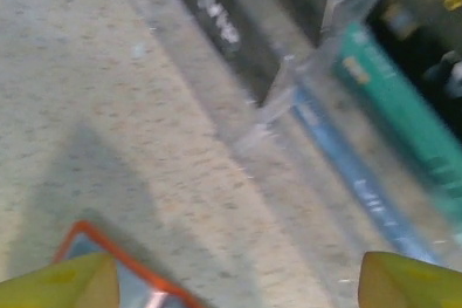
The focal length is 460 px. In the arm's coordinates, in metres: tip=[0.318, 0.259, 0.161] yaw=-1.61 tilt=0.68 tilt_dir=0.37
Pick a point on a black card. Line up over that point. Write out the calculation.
Black card: pixel (246, 48)
Going straight down, the gripper lands at: (326, 215)
Error right in the picture ≈ -0.026 m
Error up in the picture ≈ 0.075 m
Picture right, in the arm's axes = (cos(yaw), sin(yaw)) = (cos(-1.61), sin(-1.61)) = (-0.039, -0.999)
Picture up, in the arm's axes = (-sin(yaw), cos(yaw)) = (0.999, -0.039)
Move = error right × picture right + error up × picture up = -0.026 × (-0.039, -0.999) + 0.075 × (0.999, -0.039) = (0.076, 0.023) m
New position = tip + move = (0.318, 0.259) + (0.076, 0.023) = (0.394, 0.282) m
Distance to move = √(0.076² + 0.023²) = 0.079 m
Lined up before the move (within 0.02 m)? 0.079 ≥ 0.02, so no
